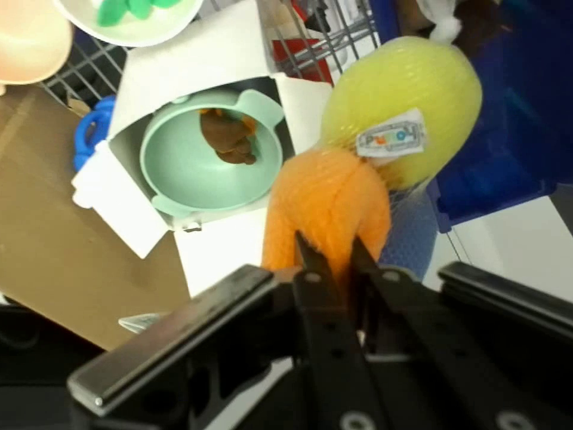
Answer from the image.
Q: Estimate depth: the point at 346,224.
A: 15.2 cm
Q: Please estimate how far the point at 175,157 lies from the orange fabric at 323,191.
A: 26.2 cm
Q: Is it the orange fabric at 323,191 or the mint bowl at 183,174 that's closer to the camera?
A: the orange fabric
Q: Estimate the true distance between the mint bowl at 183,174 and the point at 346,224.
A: 27.7 cm
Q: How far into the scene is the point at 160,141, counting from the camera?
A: 36.3 cm
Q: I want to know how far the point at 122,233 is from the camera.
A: 37.9 cm
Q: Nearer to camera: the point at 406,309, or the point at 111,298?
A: the point at 406,309
